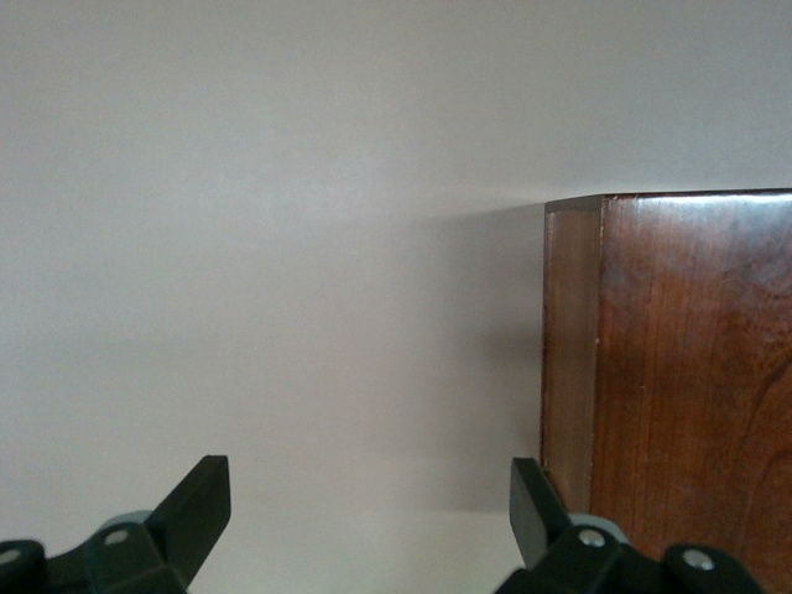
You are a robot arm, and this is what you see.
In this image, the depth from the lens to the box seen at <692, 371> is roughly 14.7 inches.
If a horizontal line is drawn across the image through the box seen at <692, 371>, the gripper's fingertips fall below it.
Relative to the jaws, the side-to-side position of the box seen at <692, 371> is 9.5 inches to the right.
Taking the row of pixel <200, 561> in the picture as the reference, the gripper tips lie above it.
